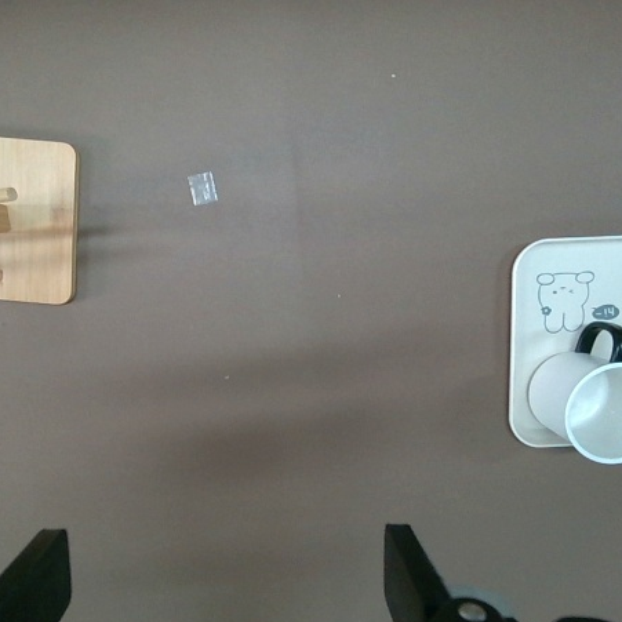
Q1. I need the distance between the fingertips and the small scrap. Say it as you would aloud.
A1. Forty-three centimetres.

